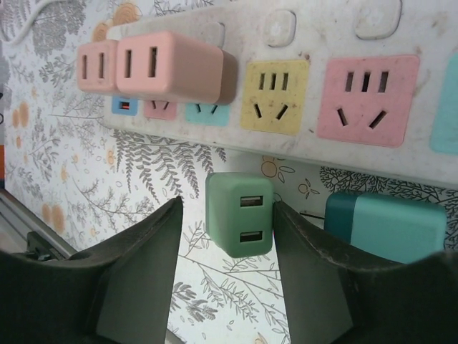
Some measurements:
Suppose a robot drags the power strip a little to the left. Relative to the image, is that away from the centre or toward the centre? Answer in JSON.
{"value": "toward the centre"}

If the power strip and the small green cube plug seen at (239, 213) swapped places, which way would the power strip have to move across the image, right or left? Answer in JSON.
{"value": "left"}

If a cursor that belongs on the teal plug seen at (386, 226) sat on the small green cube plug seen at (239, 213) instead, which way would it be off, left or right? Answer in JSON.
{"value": "left"}

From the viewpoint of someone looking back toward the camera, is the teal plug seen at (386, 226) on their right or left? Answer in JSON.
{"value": "left"}

